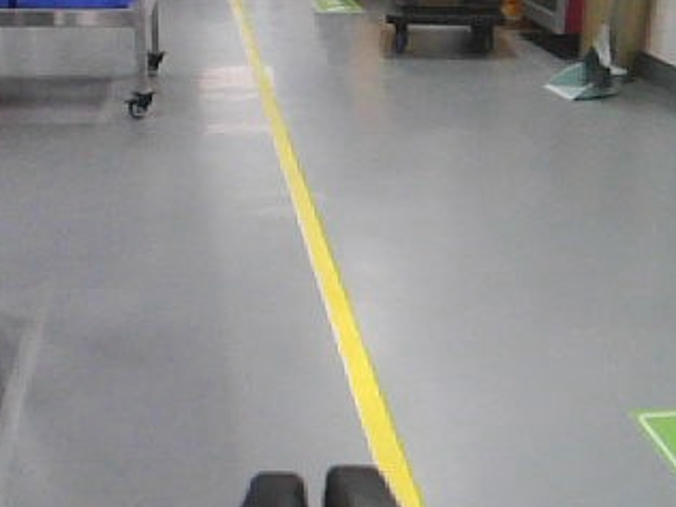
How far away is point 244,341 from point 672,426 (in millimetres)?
877

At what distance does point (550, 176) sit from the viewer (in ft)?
11.058

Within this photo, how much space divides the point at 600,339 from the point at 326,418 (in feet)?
2.256

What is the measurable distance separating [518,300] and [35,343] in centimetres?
109.4

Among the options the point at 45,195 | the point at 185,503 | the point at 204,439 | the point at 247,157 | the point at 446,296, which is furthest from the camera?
the point at 247,157

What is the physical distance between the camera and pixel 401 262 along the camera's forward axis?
105.72 inches

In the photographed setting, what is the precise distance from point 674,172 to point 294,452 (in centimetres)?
206.2

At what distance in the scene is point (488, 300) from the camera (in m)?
2.477

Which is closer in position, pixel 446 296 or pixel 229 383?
pixel 229 383

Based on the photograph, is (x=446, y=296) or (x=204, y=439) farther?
(x=446, y=296)

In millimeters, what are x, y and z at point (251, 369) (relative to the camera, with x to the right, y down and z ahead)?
(-175, 235, 2144)

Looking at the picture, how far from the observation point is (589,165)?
3.479 metres

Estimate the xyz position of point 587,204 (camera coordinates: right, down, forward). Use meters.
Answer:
(0.731, -0.144, 3.126)

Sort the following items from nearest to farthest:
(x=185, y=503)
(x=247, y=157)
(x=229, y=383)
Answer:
(x=185, y=503), (x=229, y=383), (x=247, y=157)

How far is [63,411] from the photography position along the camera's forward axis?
1963 millimetres

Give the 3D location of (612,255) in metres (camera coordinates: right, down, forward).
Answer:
(0.711, 0.006, 2.756)

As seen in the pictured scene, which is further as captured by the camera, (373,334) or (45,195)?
(45,195)

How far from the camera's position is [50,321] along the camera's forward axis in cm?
231.9

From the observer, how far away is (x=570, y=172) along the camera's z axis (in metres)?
3.424

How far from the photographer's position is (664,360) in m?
2.207

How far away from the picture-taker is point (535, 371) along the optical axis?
2.155 m

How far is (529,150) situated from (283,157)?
2.757 ft

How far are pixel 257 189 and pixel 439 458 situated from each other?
5.007 feet
